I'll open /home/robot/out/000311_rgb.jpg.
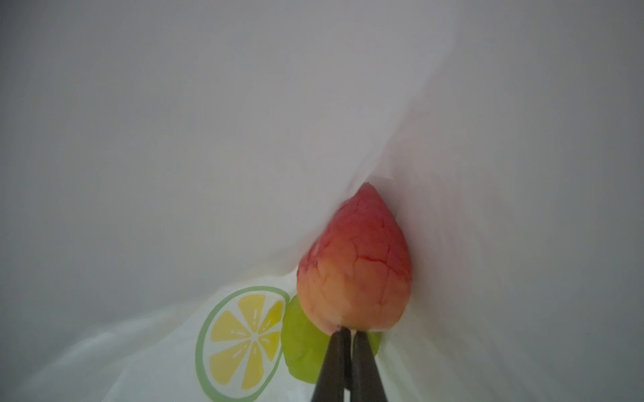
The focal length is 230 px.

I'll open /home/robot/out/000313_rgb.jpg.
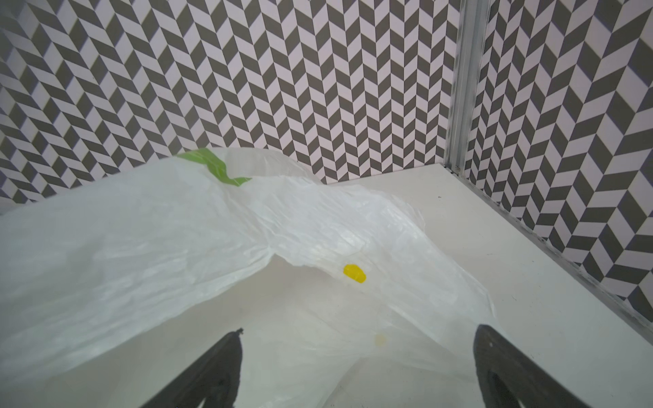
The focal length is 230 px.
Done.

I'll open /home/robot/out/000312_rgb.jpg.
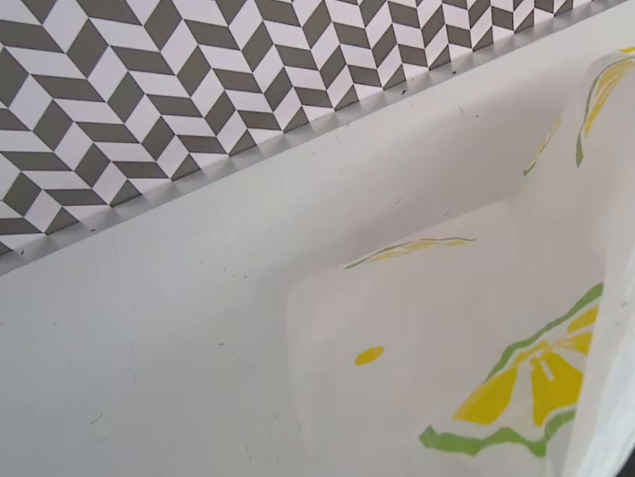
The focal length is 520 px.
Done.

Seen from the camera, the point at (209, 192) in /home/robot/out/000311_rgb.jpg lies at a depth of 18.2 cm.
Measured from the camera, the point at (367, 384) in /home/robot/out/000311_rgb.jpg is 6.4 cm away.
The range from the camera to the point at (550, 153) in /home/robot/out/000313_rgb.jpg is 29.1 cm.
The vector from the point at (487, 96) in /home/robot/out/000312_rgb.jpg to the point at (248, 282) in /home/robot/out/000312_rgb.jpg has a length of 25.2 cm.
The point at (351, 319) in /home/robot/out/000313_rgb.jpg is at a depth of 22.1 cm.
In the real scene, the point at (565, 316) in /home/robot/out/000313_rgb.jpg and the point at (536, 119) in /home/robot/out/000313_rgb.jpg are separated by 22.8 cm, point to point.
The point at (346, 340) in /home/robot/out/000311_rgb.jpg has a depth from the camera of 8.0 cm.
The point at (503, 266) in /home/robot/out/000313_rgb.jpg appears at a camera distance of 25.4 cm.
